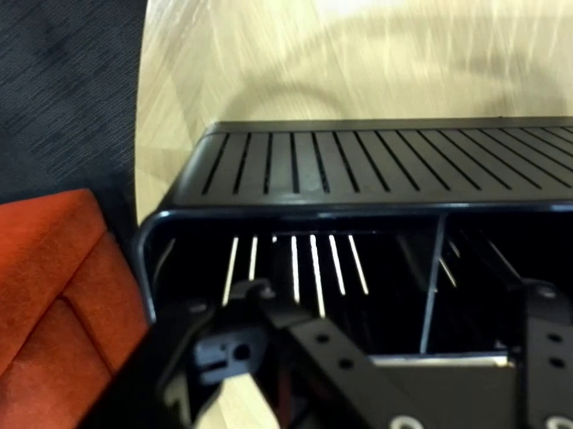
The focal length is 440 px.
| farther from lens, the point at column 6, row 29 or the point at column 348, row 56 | the point at column 6, row 29 |
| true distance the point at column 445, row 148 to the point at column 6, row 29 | 74.8 cm |
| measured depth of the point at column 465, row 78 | 22.6 cm |
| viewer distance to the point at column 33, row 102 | 73.3 cm |
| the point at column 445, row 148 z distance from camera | 18.3 cm |
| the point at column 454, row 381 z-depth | 8.9 cm |
